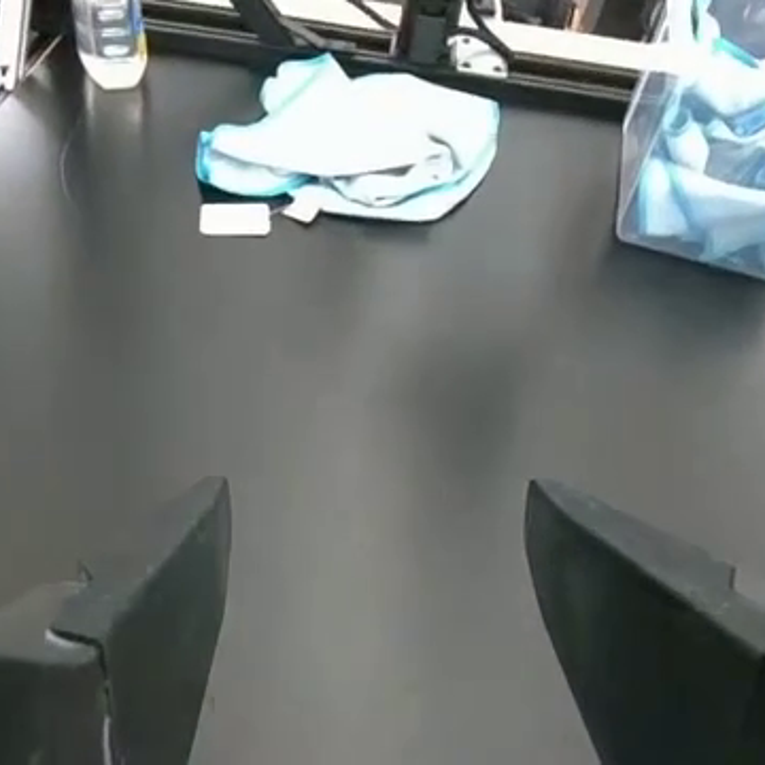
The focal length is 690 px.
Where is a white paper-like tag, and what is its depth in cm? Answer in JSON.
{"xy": [228, 219], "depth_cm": 51.6}
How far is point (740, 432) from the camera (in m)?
0.432
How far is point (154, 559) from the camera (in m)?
0.074
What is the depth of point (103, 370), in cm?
41.5
